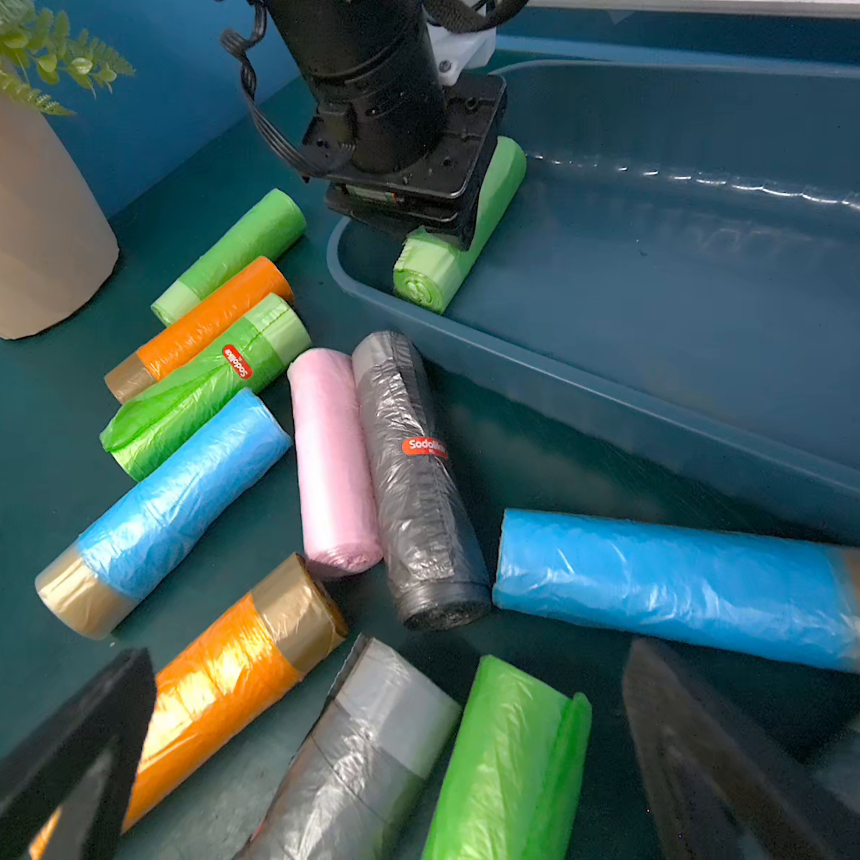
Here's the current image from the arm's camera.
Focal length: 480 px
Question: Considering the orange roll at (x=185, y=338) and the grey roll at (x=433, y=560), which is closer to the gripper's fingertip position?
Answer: grey roll

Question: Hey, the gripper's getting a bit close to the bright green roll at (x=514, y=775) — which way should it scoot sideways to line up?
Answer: right

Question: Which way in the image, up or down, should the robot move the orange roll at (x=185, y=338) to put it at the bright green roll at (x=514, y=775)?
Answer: down

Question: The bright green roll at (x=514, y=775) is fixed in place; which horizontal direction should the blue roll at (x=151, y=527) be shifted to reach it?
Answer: right

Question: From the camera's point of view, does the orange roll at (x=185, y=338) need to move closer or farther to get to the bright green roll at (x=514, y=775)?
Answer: closer

